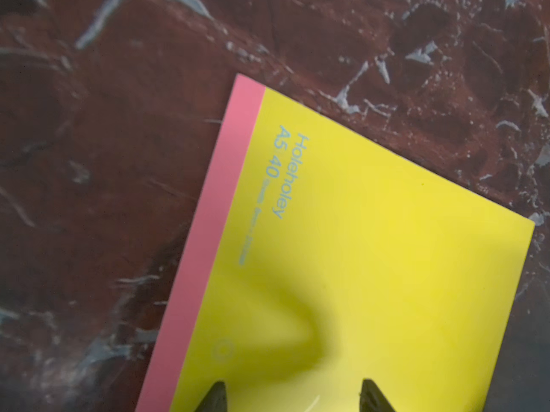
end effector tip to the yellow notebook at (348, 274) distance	1.8 inches
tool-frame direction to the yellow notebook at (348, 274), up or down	up
